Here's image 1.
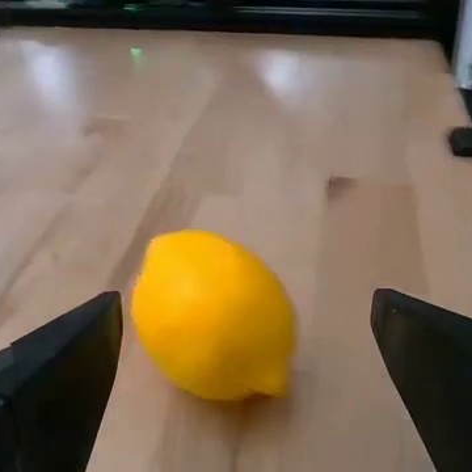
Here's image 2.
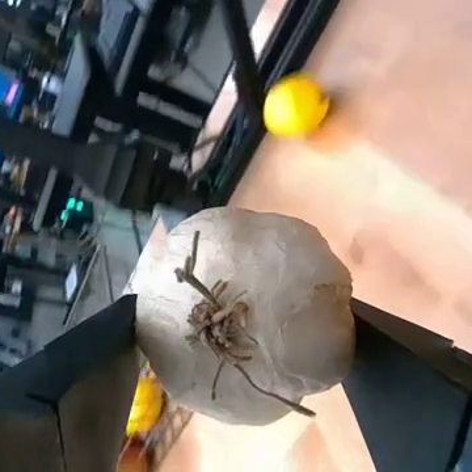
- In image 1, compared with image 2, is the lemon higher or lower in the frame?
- lower
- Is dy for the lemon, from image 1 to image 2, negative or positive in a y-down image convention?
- negative
